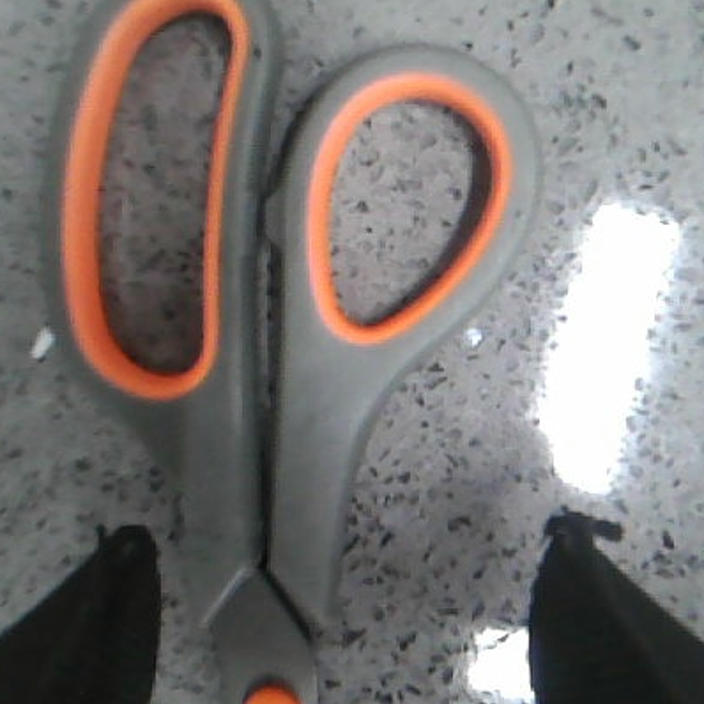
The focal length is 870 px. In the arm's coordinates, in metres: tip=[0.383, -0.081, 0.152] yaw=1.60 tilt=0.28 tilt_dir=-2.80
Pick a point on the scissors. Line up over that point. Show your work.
Scissors: at (260, 558)
Spot straight below the gripper: (358, 528)
Error right in the picture ≈ -0.016 m
Error up in the picture ≈ -0.006 m
Picture right, in the arm's axes = (cos(yaw), sin(yaw)) = (cos(1.60), sin(1.60)) = (-0.029, 1.000)
Picture up, in the arm's axes = (-sin(yaw), cos(yaw)) = (-1.000, -0.029)
Move = error right · picture right + error up · picture up = -0.016 · (-0.029, 1.000) + (-0.006) · (-1.000, -0.029) = (0.006, -0.016) m
New position = tip + move = (0.383, -0.081) + (0.006, -0.016) = (0.389, -0.097) m
Length of the move = √(0.006² + (-0.016)²) = 0.017 m
Lined up before the move (within 0.02 m)? 0.017 < 0.02, so yes
